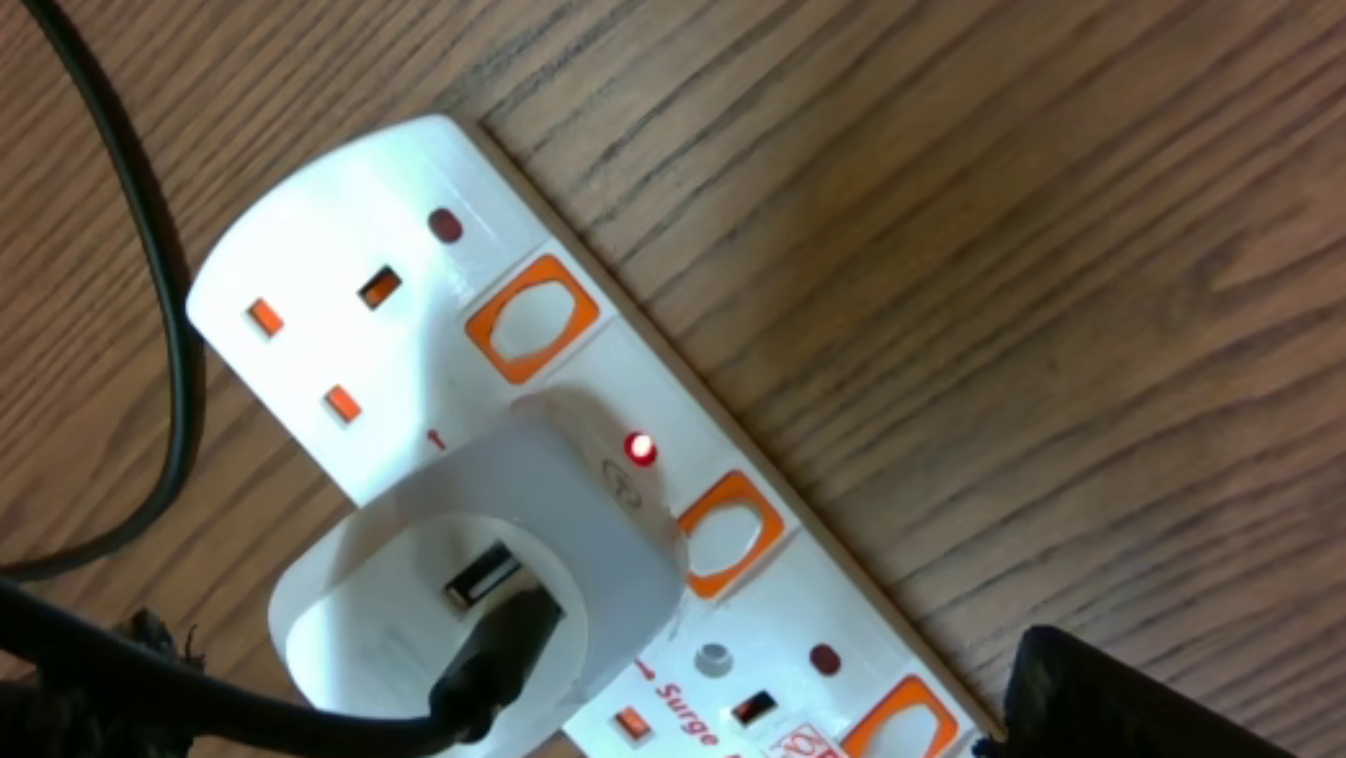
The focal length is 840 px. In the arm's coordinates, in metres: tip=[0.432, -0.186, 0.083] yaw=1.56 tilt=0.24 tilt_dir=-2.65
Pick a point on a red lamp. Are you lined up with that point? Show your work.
Red lamp: at (640, 447)
Spot straight below the gripper: (632, 535)
Error right in the image ≈ -0.001 m
Error up in the image ≈ 0.005 m
Image right, in the arm's axes = (cos(yaw), sin(yaw)) = (cos(1.56), sin(1.56)) = (0.011, 1.000)
Image up, in the arm's axes = (-sin(yaw), cos(yaw)) = (-1.000, 0.011)
Move = error right × image right + error up × image up = -0.001 × (0.011, 1.000) + 0.005 × (-1.000, 0.011) = (-0.005, -0.001) m
Goal = tip + move = (0.432, -0.186) + (-0.005, -0.001) = (0.427, -0.187) m
Length of the move = √((-0.005)² + (-0.001)²) = 0.005 m
Lined up (within 0.02 m)? 0.005 < 0.02, so yes
